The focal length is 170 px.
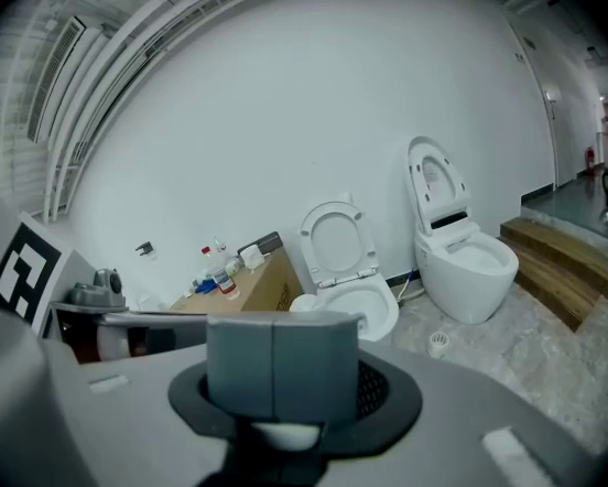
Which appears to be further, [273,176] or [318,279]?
[273,176]

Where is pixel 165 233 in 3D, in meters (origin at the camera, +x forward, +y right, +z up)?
(1.205, -1.222, 0.111)

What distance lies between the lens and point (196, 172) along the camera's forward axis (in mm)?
1036

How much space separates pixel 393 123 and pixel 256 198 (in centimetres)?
101.0

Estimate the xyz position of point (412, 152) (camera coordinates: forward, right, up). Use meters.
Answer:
(0.815, 0.629, 0.532)

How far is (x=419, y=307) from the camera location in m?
0.924

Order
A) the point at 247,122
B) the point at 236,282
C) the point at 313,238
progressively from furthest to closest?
the point at 247,122 → the point at 313,238 → the point at 236,282

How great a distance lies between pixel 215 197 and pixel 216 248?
0.365 meters

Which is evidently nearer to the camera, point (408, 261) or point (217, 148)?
point (217, 148)

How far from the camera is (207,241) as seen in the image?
1.190 m

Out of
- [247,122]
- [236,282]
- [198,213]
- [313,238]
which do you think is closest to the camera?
[236,282]

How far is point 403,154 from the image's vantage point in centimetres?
91.2

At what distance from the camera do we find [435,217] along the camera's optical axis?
796 millimetres

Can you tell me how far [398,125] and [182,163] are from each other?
1516 mm

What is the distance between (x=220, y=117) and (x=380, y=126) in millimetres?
1037

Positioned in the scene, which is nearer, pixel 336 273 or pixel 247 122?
pixel 336 273

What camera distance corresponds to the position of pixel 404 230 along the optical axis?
106.2 centimetres

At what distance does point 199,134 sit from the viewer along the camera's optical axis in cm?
95.1

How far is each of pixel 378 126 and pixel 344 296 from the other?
3.410ft

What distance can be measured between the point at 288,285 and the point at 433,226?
923 mm

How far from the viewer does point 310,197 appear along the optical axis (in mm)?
1041

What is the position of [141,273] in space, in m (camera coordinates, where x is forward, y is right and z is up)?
(1.392, -1.852, -0.318)

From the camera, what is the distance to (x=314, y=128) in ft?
2.988
